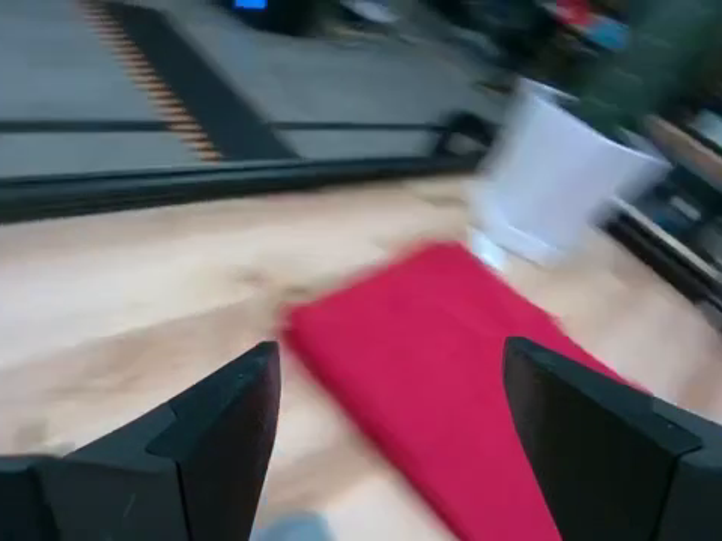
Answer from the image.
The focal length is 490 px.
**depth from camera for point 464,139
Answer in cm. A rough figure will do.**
about 68 centimeters

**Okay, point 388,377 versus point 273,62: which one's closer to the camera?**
point 388,377

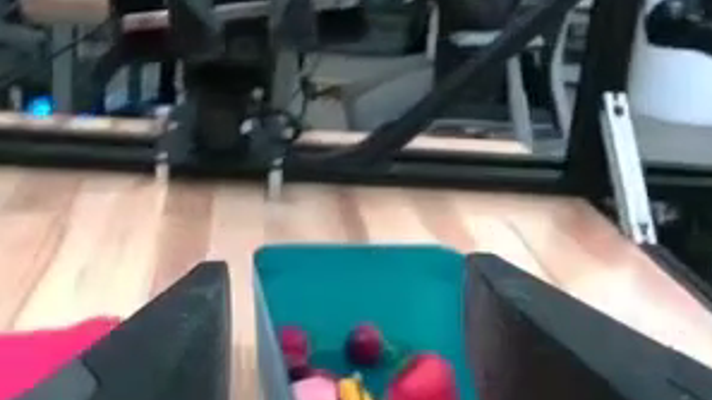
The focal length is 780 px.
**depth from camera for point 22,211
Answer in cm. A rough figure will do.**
about 62 centimeters

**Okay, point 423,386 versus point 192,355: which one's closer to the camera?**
point 192,355

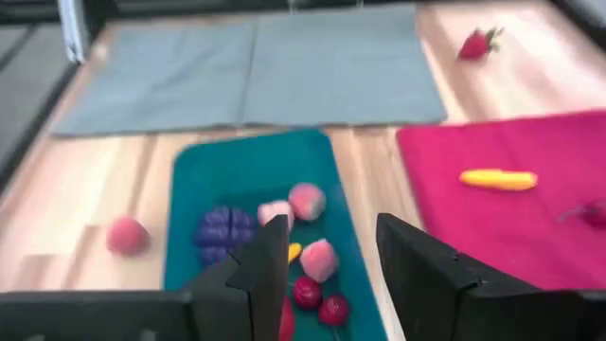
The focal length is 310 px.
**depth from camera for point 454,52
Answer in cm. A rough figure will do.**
about 42 centimeters

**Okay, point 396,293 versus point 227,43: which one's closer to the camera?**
point 396,293

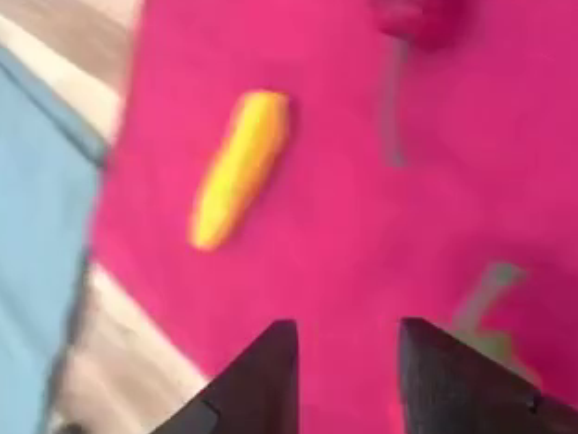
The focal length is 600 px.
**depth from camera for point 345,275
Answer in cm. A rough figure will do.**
about 18 centimeters

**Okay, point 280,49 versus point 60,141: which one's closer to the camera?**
point 280,49

